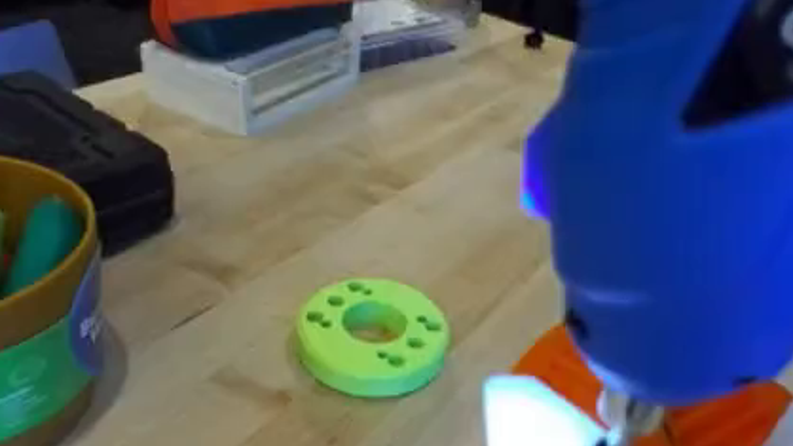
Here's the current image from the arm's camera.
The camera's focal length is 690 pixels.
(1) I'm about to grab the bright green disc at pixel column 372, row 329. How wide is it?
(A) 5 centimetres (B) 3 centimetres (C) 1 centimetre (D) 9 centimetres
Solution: D
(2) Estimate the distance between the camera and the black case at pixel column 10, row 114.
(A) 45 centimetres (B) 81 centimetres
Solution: A
